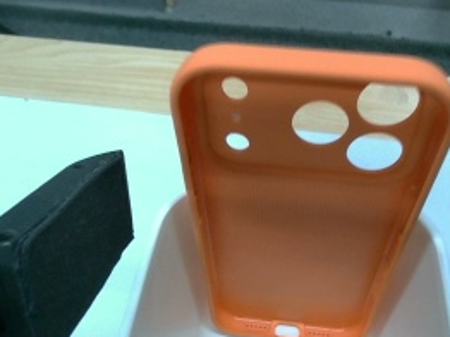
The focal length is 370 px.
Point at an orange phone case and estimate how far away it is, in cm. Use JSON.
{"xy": [306, 212], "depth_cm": 12.4}
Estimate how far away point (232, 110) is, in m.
0.101
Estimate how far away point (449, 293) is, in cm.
11.6
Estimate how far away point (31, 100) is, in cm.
29.2
